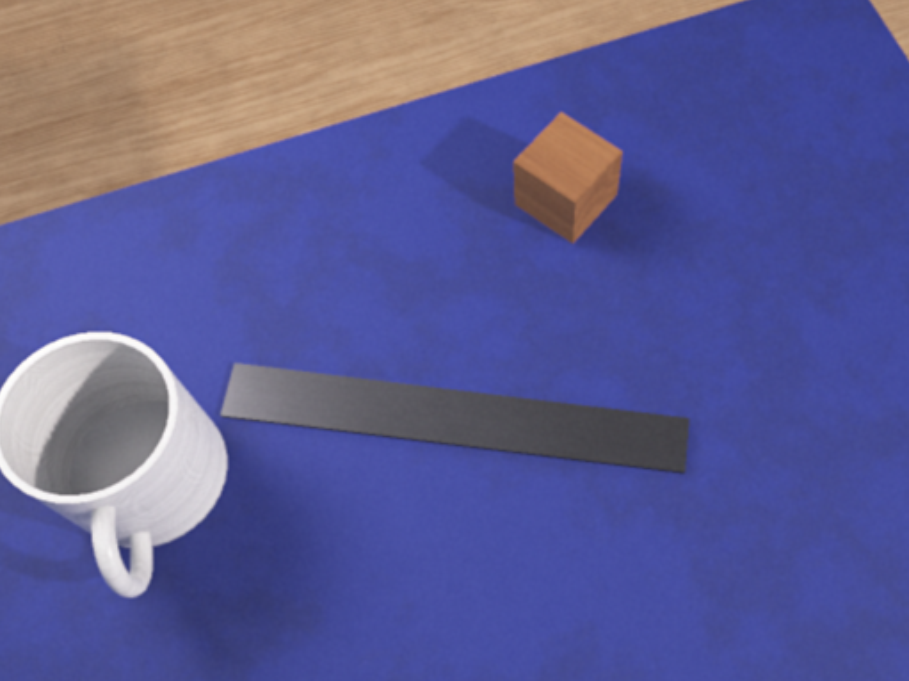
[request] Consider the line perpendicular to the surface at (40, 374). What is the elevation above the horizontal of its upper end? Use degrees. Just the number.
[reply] 0
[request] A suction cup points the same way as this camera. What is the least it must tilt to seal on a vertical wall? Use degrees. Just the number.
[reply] 63
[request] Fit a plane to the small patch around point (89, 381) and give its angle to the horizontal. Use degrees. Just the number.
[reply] 90
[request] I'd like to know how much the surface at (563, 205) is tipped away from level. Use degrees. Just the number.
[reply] 89
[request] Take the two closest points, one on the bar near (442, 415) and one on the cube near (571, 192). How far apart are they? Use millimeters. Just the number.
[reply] 104
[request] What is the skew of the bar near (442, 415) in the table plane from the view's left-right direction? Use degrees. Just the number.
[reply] 9
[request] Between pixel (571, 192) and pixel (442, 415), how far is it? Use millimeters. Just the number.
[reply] 144
